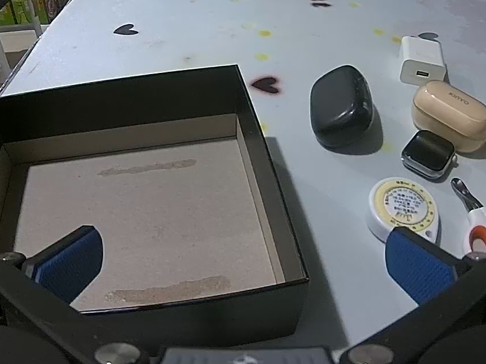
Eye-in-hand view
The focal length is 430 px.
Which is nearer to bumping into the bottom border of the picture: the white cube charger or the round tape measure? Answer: the round tape measure
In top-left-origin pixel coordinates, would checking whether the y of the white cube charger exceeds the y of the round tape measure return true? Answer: no
